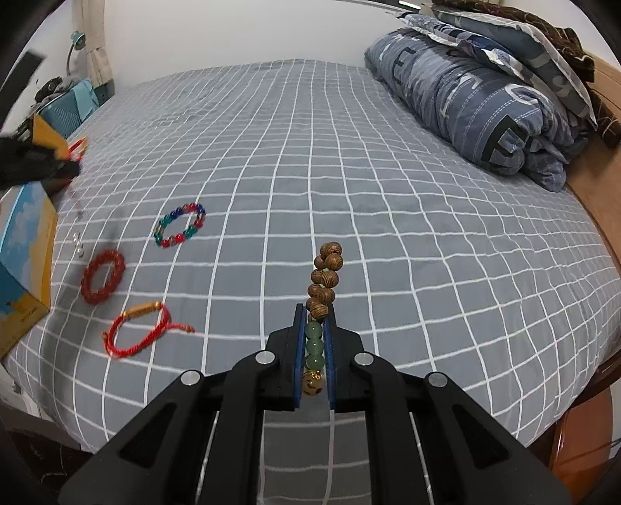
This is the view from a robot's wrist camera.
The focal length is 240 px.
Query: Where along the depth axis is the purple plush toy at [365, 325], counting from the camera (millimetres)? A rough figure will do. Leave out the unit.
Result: not in view
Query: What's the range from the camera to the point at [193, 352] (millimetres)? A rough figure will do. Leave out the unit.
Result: 167
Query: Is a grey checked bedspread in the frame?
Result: yep
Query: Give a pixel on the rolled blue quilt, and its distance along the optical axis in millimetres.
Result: [485, 101], 322 millimeters
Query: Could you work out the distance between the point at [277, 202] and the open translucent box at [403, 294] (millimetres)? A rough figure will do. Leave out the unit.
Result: can't see any open translucent box
